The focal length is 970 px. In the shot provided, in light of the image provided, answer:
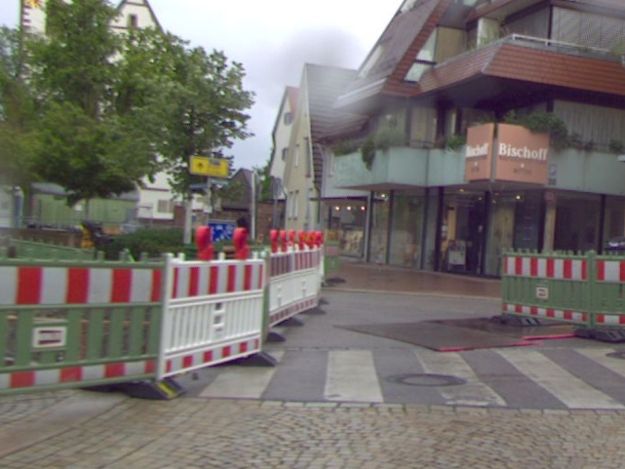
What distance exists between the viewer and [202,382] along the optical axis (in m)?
8.68

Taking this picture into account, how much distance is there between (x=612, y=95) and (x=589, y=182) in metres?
3.18

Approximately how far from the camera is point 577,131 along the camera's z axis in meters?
29.3

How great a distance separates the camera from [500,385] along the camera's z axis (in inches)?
338

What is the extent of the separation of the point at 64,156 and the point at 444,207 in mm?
13408

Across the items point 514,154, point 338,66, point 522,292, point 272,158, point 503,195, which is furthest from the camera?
point 272,158

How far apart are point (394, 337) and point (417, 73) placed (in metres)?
23.4

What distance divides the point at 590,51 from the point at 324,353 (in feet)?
68.8

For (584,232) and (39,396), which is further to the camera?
(584,232)

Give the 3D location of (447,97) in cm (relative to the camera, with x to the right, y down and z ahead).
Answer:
(483, -468, 3410)

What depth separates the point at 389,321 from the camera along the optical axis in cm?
1476

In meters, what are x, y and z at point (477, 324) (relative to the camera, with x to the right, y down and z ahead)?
(2.43, 1.26, 13.97)

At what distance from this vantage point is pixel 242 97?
3087 centimetres

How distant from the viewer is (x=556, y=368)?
31.7ft

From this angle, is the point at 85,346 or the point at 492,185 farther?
the point at 492,185

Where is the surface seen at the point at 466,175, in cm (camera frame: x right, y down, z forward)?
(483, -177, 2981)

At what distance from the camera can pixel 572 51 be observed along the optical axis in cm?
2874

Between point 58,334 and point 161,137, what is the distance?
15.7 meters

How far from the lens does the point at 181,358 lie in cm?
837

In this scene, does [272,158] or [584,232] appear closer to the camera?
[584,232]

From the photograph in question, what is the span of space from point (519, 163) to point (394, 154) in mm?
6014

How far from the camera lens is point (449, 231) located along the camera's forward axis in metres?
37.2

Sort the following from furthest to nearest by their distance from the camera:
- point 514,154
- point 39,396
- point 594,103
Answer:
point 594,103 → point 514,154 → point 39,396
